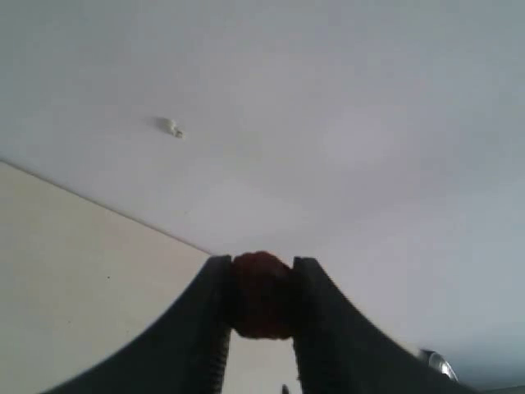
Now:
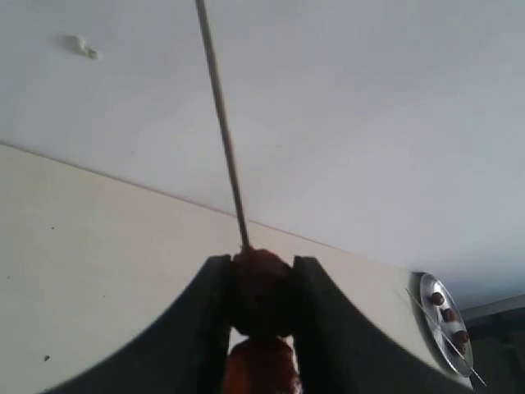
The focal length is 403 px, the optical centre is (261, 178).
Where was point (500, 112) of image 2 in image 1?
out of view
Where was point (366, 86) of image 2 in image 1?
[406, 181]
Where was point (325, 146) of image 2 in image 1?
[359, 225]
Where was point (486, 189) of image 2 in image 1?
[504, 279]
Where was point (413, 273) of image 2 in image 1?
[422, 351]
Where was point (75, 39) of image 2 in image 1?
[167, 121]
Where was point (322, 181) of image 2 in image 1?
[350, 255]
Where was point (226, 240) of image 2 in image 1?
hidden
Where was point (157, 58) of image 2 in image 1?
[231, 142]
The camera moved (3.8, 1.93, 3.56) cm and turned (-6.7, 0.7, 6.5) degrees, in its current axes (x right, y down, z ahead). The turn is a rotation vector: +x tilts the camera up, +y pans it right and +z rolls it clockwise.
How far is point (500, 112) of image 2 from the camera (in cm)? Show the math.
In image 1: out of view, so can't triangulate
Depth by eye ~ 38.6 cm
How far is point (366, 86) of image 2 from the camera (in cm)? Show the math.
In image 1: (406, 181)
Lens distortion: small
Corrected for the turn = (406, 181) rotated by (6.7, -0.7, -6.5) degrees = (398, 118)
Shift in x = 398 - 366 = 32 px
Pixels from centre = 398 - 261 = 137 px
Depth = (focal length * move right - pixels from centre * move ahead) / shift = (403 * 3.8 - 137 * 3.56) / 32 = (1531.4 - 487.72) / 32 = 1043.68 / 32 = 32.6 cm
